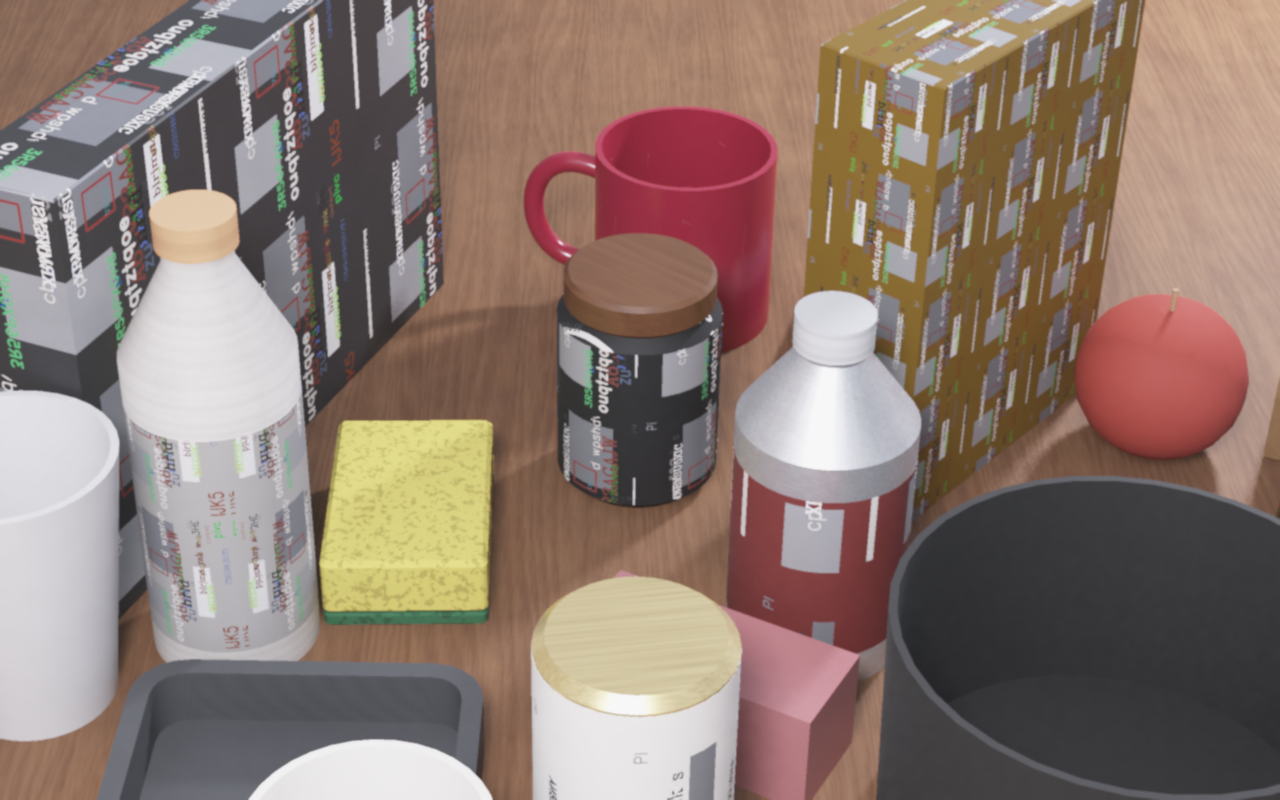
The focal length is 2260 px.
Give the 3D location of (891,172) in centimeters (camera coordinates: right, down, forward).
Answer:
(9.7, -8.8, 87.4)

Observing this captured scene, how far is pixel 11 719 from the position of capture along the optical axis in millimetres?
832

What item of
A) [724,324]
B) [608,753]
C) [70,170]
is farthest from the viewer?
[724,324]

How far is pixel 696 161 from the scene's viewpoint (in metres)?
1.10

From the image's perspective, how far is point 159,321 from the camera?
2.610ft

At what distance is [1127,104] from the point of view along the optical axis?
967mm

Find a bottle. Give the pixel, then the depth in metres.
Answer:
[217, 447], 0.808 metres

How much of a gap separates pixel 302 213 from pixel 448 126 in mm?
308

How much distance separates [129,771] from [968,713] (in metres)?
0.31

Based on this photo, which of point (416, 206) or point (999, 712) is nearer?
point (999, 712)

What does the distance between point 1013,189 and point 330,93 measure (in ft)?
0.95

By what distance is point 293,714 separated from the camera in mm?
845

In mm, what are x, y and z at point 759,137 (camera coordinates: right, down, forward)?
(57, -124, 1069)

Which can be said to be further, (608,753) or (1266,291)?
(1266,291)

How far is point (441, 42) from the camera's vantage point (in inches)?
53.17

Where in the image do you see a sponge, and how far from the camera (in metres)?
(409, 524), 0.902 metres

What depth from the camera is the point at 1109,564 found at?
84.5 centimetres

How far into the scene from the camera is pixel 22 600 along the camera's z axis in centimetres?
79.4

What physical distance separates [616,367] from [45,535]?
249 millimetres
